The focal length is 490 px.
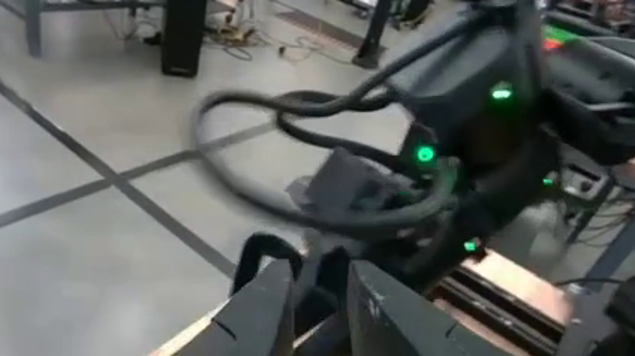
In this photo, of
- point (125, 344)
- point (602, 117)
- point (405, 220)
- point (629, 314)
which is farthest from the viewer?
point (125, 344)

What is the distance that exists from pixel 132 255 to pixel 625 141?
5.926 feet

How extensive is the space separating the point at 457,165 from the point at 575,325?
54.3 centimetres

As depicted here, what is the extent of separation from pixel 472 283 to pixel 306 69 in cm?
356.2

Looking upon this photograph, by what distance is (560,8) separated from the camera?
2.85m

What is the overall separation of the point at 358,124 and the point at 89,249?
81.87 inches

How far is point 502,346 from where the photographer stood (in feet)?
2.10

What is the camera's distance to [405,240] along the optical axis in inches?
10.46

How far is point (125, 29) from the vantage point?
12.642 ft

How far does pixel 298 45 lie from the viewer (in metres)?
4.63

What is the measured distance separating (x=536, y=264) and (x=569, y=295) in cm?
172.7

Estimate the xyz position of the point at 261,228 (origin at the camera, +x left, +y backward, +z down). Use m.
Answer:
(0.255, -2.161, 0.226)

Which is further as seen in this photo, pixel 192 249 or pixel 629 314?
pixel 192 249

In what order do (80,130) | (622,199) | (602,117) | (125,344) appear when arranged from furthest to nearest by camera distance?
(622,199)
(80,130)
(125,344)
(602,117)

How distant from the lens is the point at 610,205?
2.69m

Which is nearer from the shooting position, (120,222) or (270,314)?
(270,314)

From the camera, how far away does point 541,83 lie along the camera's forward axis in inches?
10.15

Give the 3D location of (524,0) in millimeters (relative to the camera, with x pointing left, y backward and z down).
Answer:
(-98, -242, -84)

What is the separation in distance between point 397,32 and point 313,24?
103.6cm

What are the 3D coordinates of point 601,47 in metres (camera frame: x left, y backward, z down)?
(-0.169, -0.305, -0.078)

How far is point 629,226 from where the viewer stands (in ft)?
5.02

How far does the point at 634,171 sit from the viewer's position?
1453mm

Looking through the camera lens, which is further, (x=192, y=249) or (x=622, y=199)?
(x=622, y=199)
